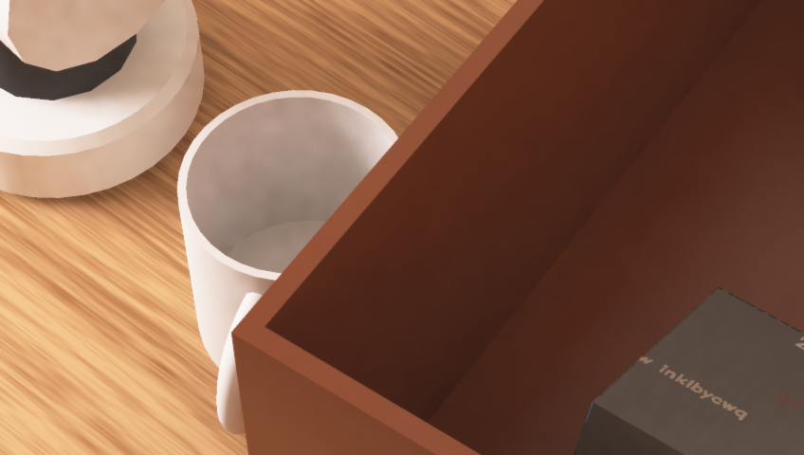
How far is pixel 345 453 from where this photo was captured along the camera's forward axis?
72.1 centimetres

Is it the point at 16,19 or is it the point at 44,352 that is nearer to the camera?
the point at 16,19

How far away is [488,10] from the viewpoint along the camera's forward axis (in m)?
0.995

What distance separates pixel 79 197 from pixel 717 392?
0.282 metres

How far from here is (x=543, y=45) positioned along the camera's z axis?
0.797 metres

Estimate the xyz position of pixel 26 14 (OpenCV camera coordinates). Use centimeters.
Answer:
(-13.0, -7.3, 85.0)

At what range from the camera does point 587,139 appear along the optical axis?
2.899 feet

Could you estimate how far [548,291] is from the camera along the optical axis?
914mm

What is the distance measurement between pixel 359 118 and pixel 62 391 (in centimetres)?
14.9

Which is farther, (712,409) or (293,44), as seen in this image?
(293,44)

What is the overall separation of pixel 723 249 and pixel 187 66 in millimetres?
215

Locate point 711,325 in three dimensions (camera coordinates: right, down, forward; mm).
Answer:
(103, 33, 819)

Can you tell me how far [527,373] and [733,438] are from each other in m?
0.137

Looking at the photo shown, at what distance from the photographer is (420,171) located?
0.756 meters

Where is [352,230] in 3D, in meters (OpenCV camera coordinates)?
(-0.015, 0.001, 0.732)

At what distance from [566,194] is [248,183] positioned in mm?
116

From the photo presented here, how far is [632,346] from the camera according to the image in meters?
0.899

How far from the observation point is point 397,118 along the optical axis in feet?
3.165

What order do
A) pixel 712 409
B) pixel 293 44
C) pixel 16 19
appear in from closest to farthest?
pixel 712 409, pixel 16 19, pixel 293 44

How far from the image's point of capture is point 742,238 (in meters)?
0.926

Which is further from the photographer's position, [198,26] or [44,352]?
[198,26]

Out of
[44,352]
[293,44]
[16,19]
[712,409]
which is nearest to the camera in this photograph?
[712,409]
